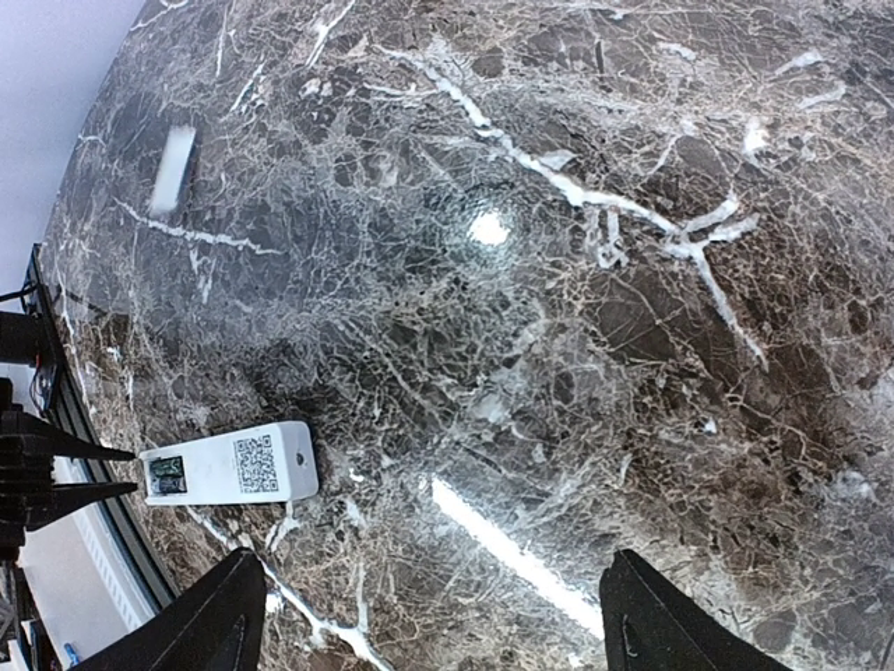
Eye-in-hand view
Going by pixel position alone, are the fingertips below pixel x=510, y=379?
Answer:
Yes.
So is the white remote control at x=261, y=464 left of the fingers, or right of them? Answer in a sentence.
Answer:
The lateral correction needed for the white remote control at x=261, y=464 is to the left.
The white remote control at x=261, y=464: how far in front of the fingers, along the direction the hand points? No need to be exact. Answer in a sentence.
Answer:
The gripper's remaining advance to be level with the white remote control at x=261, y=464 is 9 centimetres.
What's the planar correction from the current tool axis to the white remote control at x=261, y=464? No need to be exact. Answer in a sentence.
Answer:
The sideways and vertical offset from the gripper's axis to the white remote control at x=261, y=464 is 8 centimetres to the left and 5 centimetres down.
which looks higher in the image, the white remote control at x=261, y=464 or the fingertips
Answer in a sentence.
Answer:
The white remote control at x=261, y=464 is higher in the image.
